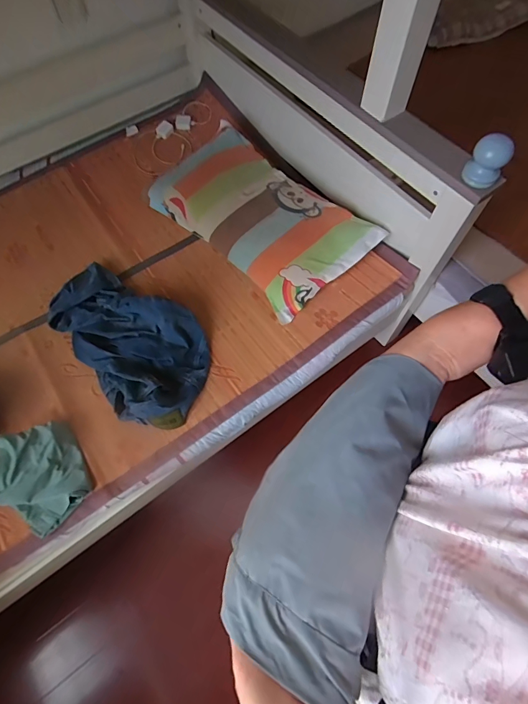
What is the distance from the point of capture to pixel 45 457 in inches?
36.67

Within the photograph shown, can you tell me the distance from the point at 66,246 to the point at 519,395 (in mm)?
1371

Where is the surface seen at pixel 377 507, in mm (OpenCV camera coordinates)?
(93, 128, 315)

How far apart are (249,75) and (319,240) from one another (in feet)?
2.19

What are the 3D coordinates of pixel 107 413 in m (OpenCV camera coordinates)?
(-0.427, 0.169, 1.039)

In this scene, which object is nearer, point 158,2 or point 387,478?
point 387,478

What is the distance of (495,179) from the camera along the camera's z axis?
2.599 ft

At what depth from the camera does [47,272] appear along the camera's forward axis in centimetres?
123.2

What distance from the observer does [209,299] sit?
1194 millimetres

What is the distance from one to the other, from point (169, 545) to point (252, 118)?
5.355 ft

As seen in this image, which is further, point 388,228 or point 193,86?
point 193,86

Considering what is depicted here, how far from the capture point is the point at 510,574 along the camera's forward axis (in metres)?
0.21

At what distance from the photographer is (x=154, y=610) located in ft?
4.61

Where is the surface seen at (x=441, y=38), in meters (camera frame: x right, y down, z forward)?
(0.703, -1.240, 1.508)

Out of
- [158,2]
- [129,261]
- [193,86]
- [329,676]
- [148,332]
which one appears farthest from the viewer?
[193,86]

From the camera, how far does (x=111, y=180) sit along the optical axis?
1.38m

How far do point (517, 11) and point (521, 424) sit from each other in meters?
2.00

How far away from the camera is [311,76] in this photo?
100.4 cm

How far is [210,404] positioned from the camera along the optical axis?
1025 mm

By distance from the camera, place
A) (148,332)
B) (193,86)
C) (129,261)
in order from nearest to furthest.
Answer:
(148,332), (129,261), (193,86)

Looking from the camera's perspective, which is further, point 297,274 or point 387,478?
point 297,274

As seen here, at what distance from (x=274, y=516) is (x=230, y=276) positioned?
0.97 m

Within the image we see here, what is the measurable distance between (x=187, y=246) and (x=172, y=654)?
56.73 inches
